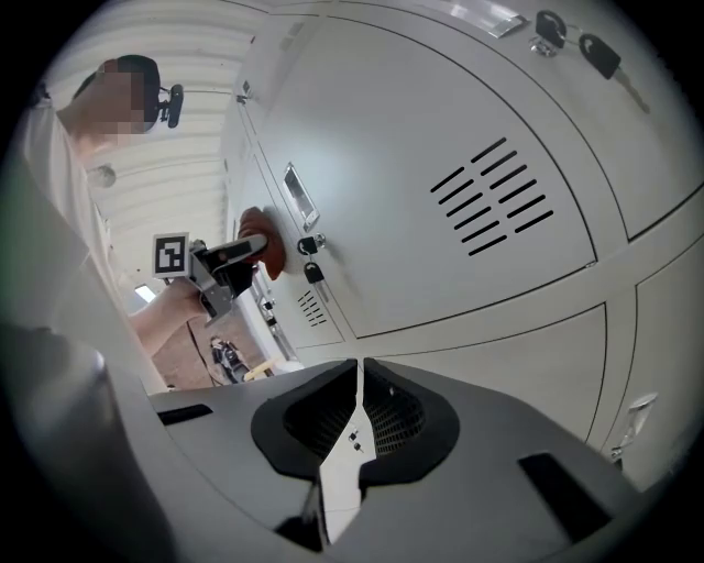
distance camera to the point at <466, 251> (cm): 10
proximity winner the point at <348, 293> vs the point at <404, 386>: point at <404, 386>
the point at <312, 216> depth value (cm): 20
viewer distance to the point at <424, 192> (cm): 11
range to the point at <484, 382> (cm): 11
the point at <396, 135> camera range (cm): 11
